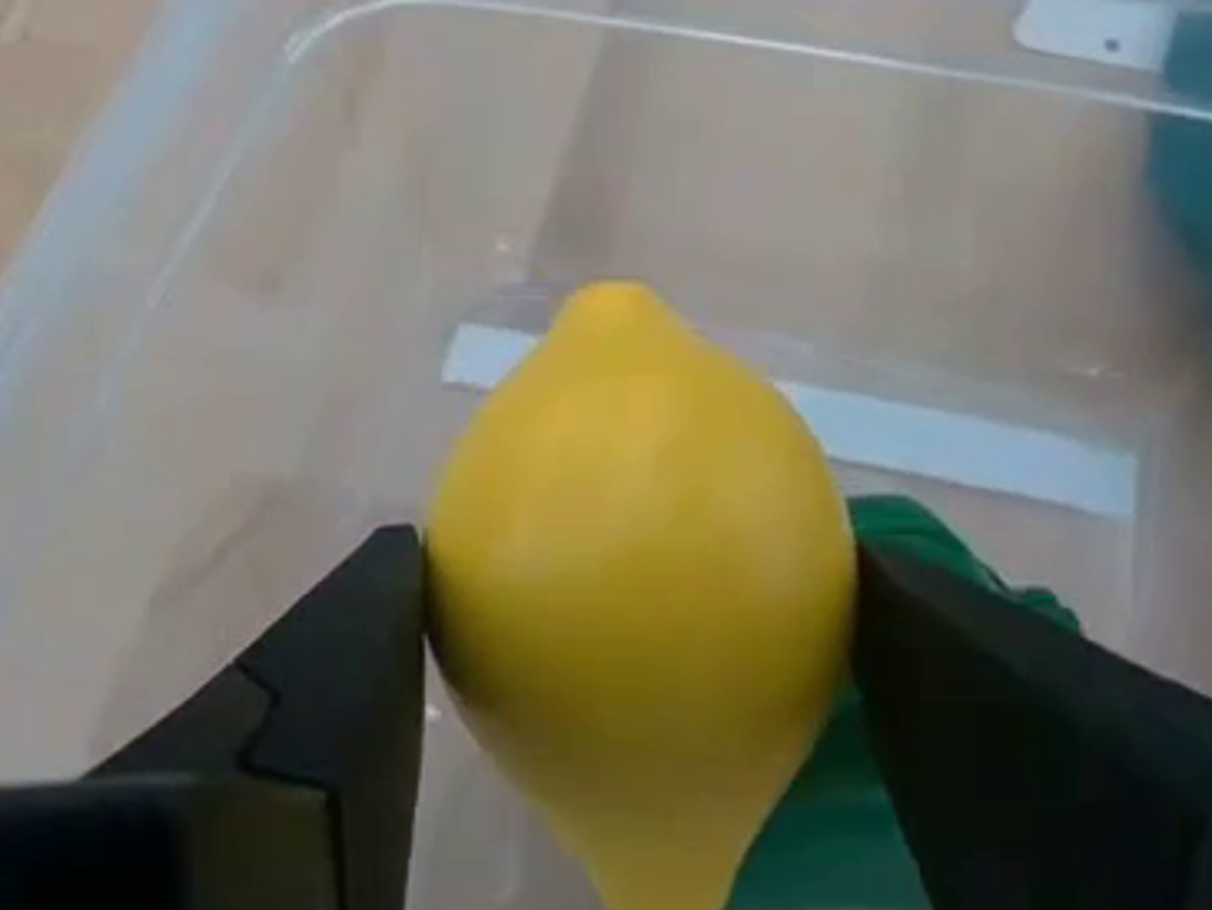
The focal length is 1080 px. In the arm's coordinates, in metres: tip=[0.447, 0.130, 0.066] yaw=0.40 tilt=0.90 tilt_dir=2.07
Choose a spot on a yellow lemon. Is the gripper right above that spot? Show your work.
Yellow lemon: pixel (642, 596)
Spot straight below the gripper: (646, 584)
Gap right in the image ≈ 0.000 m
Gap up in the image ≈ -0.008 m
Image right, in the arm's axes = (cos(yaw), sin(yaw)) = (cos(0.40), sin(0.40)) = (0.921, 0.389)
Image up, in the arm's axes = (-sin(yaw), cos(yaw)) = (-0.389, 0.921)
Move = gap right × image right + gap up × image up = 0.000 × (0.921, 0.389) + (-0.008) × (-0.389, 0.921) = (0.003, -0.007) m
Target = tip + move = (0.447, 0.130) + (0.003, -0.007) = (0.450, 0.123) m
Distance to move = √(0.003² + (-0.007)²) = 0.008 m
Lined up (within 0.02 m)? 0.008 < 0.02, so yes
